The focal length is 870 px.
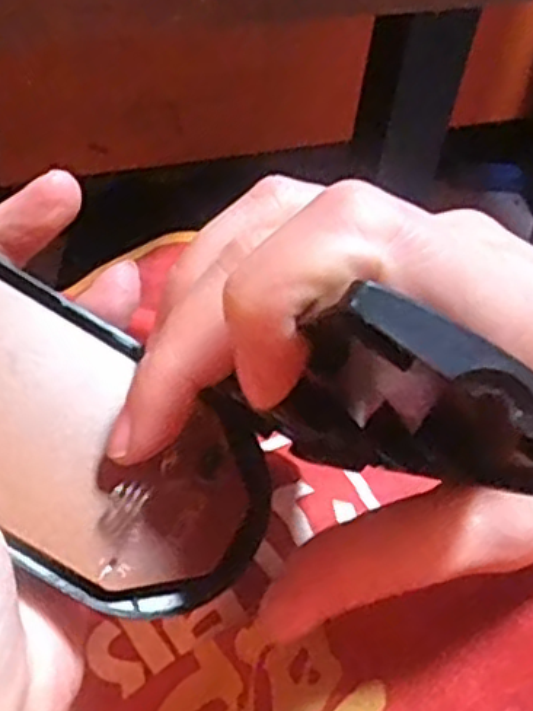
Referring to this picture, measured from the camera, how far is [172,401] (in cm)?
15.8

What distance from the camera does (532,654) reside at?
186 mm

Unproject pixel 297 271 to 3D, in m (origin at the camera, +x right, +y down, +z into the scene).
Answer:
(0.005, -0.013, 0.131)

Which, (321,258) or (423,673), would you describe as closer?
(321,258)

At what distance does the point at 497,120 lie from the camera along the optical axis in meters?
1.350

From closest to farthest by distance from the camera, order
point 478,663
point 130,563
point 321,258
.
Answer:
point 321,258 < point 130,563 < point 478,663

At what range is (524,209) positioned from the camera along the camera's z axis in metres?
1.443

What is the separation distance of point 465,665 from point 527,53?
1.224 meters

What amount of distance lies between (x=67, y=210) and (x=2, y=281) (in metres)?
0.020

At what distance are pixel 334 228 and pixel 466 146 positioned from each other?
4.410ft

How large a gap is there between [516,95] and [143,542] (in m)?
1.285

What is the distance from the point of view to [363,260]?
0.131 m

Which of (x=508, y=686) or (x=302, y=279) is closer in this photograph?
(x=302, y=279)

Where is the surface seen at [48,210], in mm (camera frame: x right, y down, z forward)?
(-45, -30, 179)

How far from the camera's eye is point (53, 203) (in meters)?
0.178

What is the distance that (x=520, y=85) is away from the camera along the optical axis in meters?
1.293

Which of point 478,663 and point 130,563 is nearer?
point 130,563

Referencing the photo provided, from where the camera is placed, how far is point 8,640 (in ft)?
0.474

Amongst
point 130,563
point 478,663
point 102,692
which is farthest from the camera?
point 102,692

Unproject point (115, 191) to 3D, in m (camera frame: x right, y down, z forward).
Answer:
(-0.238, -0.259, 1.367)

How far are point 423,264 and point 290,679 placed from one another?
0.115 meters

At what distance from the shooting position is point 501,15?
122.3 cm
